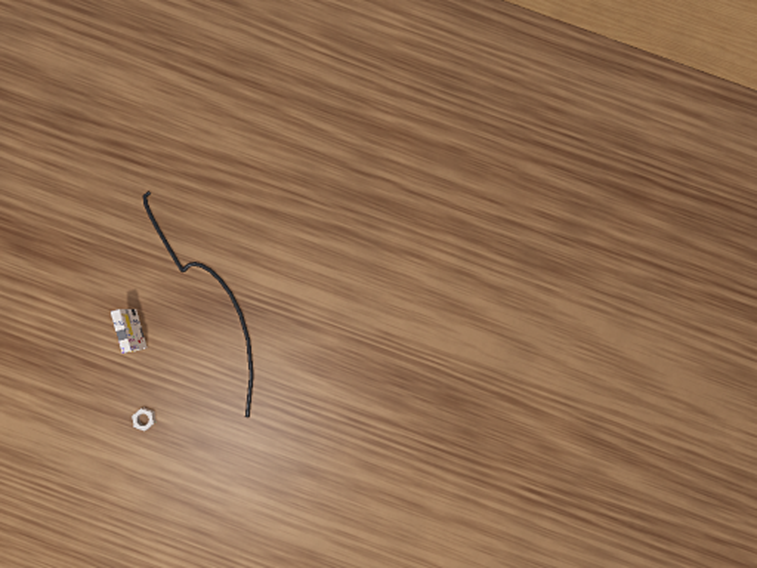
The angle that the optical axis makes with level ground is 88 degrees.
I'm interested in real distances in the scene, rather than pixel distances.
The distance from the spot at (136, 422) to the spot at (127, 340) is 0.092 m.
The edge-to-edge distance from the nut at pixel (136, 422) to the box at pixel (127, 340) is 0.057 m.
